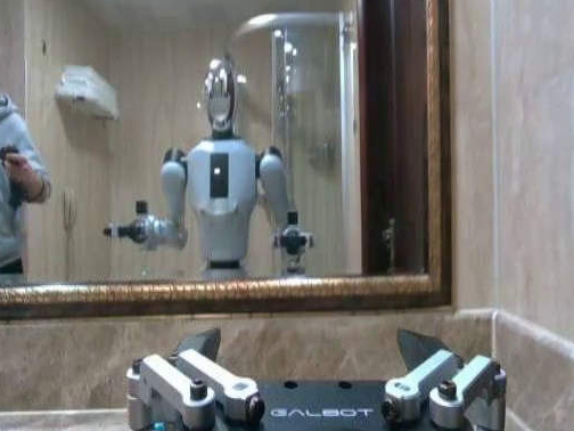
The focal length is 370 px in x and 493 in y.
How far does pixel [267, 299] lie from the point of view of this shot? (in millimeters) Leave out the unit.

683

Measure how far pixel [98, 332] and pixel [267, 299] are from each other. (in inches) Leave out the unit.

13

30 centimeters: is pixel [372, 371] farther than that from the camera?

yes

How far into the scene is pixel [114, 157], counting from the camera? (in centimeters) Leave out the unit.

311

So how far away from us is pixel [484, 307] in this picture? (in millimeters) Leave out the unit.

700

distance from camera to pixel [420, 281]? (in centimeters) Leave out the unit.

67

